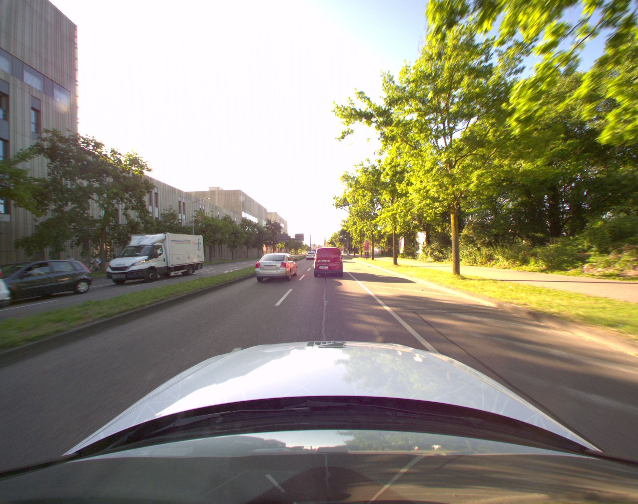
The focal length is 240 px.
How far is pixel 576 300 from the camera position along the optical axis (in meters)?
6.27

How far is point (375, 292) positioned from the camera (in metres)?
8.61

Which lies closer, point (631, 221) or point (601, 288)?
point (601, 288)

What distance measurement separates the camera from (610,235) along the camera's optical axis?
37.4 ft

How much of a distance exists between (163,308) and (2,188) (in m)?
18.1

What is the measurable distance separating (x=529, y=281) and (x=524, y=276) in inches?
61.3

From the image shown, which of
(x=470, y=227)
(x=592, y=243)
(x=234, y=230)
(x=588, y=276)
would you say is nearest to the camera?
(x=588, y=276)

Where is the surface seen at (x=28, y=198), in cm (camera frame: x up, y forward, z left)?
(312, 1453, 1794)

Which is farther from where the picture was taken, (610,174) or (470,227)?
(470,227)

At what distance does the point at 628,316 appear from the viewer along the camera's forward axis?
4.77 metres

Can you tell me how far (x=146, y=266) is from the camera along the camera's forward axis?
43.0 ft

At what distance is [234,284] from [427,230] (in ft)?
85.4

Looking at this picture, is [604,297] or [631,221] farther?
[631,221]

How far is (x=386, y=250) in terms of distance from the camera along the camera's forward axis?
5697 cm

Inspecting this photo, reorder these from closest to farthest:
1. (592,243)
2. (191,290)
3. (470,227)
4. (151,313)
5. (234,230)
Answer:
(151,313)
(191,290)
(592,243)
(470,227)
(234,230)

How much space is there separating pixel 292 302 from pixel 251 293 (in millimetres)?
2318

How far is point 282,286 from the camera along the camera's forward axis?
10.7m

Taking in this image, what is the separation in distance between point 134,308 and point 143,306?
22 cm

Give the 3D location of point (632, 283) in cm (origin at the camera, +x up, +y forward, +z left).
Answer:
(-106, 781, -1012)

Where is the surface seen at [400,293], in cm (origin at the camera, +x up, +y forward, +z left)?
(-149, 830, -268)

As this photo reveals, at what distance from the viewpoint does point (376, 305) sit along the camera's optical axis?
262 inches

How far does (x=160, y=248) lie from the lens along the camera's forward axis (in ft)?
48.4

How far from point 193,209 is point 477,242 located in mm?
49637
